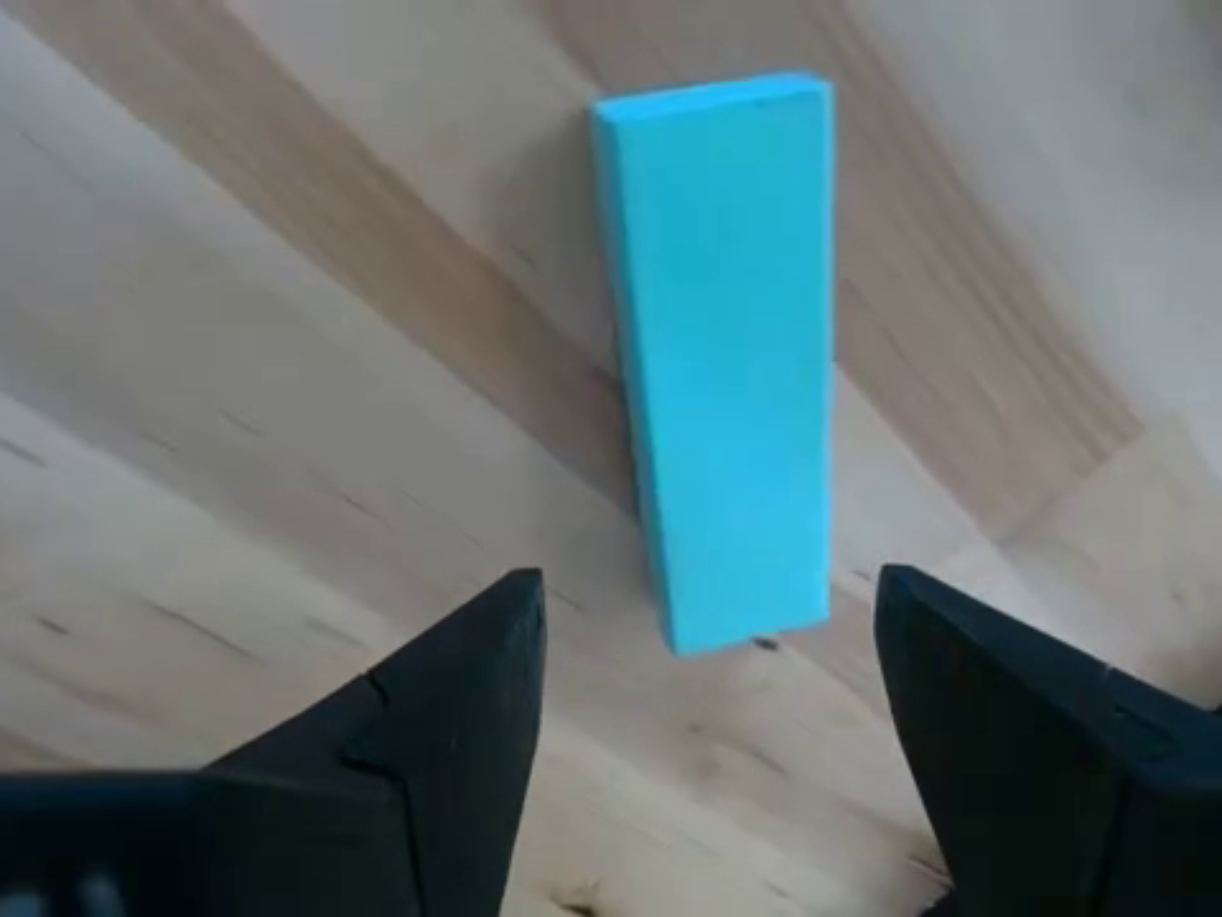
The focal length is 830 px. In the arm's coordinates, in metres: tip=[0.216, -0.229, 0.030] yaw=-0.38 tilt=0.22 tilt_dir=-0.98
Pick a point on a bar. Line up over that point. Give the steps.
Bar: at (716, 352)
Going straight down, the gripper lands at: (684, 508)
Offset right in the picture ≈ 0.004 m
Offset up in the picture ≈ 0.026 m
Picture right, in the arm's axes = (cos(yaw), sin(yaw)) = (cos(-0.38), sin(-0.38)) = (0.929, -0.371)
Picture up, in the arm's axes = (-sin(yaw), cos(yaw)) = (0.371, 0.929)
Move = offset right * picture right + offset up * picture up = 0.004 * (0.929, -0.371) + 0.026 * (0.371, 0.929) = (0.013, 0.023) m
Target = tip + move = (0.216, -0.229) + (0.013, 0.023) = (0.229, -0.206) m
Distance to move = sqrt(0.013^2 + 0.023^2) = 0.026 m
Lined up to begin with (within 0.02 m)? 0.026 >= 0.02, so no
